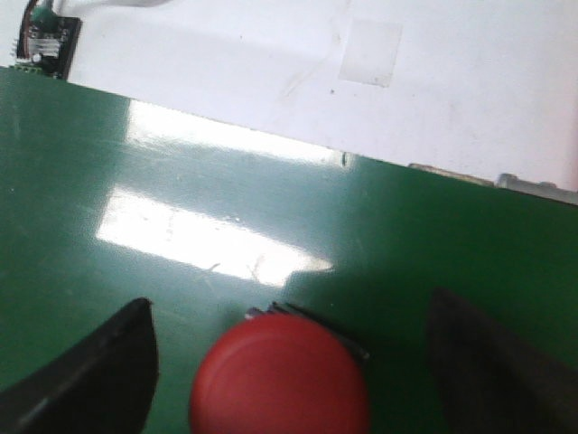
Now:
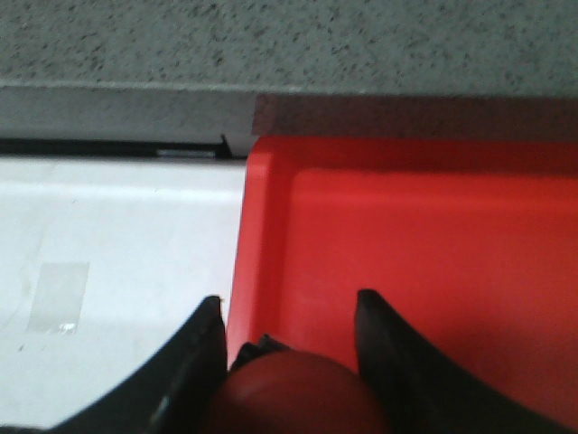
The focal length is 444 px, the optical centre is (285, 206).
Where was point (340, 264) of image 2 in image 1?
out of view
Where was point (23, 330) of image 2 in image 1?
[334, 76]
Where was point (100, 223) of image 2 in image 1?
out of view
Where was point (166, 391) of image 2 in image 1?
on the gripper
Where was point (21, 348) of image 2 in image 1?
[332, 92]
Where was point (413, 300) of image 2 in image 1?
out of view
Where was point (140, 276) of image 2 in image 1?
[457, 45]
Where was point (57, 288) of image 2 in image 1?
[369, 44]
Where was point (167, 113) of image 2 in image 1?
out of view
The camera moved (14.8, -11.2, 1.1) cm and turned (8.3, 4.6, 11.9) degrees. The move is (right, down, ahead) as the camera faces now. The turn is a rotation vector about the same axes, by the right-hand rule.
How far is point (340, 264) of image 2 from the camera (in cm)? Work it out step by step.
In image 1: out of view, so can't triangulate
Depth by eye ≈ 26.0 cm
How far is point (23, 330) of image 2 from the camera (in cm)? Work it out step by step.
In image 1: (334, 76)
Lens distortion: small
Corrected for the turn = (334, 76) rotated by (-8.3, -4.6, -11.9) degrees = (277, 140)
Shift in x = 277 - 23 = 254 px
Pixels from centre = 277 - 285 = -8 px
Depth = (focal length · move right - pixels from centre · move ahead) / shift = (444 · 14.8 - (-8) · 1.1) / 254 = (6571.2 - (-8.8)) / 254 = 6580 / 254 = 25.9 cm
